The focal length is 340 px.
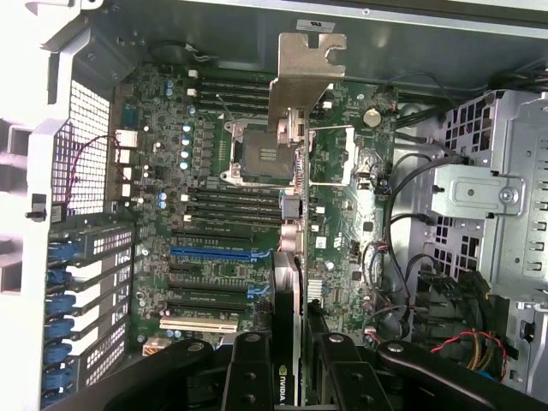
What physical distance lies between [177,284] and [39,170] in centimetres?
19.7

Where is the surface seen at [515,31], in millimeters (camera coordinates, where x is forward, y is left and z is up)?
(241, -175, 129)

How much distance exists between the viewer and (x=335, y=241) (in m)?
0.387

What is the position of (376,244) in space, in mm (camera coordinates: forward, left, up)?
(389, -119, -40)

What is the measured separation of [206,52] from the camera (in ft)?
1.123

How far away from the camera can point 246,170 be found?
0.379m

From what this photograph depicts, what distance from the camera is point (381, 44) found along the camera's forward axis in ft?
0.915

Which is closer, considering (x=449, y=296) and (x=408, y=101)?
(x=449, y=296)

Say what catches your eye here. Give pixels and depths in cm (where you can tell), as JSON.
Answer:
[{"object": "drive cage", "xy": [493, 201], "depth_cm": 31.0}, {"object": "gpu", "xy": [294, 224]}]

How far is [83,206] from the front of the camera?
0.303 meters

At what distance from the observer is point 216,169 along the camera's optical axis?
1.243ft

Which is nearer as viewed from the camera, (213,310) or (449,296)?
(449,296)

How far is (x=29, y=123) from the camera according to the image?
0.386 m

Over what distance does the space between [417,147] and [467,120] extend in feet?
0.200

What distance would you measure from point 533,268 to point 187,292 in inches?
13.91

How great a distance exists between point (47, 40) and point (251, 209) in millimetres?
232

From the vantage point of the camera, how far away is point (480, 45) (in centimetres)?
26.3
